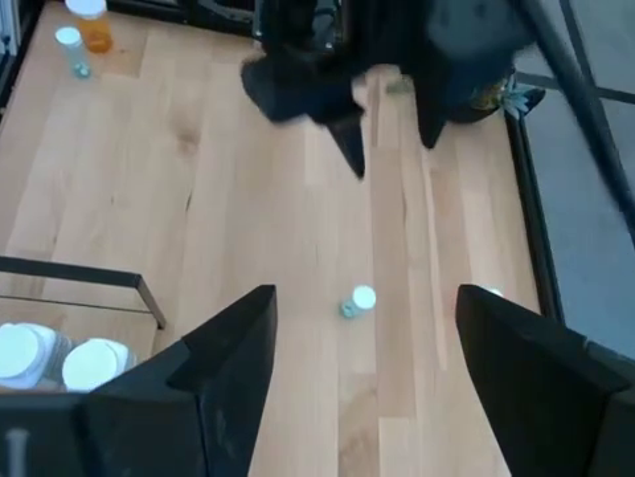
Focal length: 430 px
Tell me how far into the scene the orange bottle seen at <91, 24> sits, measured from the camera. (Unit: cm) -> 54.5 cm
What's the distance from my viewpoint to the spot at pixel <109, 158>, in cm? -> 53.5 cm
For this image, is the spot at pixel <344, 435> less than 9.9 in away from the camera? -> no
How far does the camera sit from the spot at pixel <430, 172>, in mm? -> 637 mm
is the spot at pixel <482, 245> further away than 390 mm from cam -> yes
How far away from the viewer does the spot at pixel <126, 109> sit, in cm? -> 56.6 cm
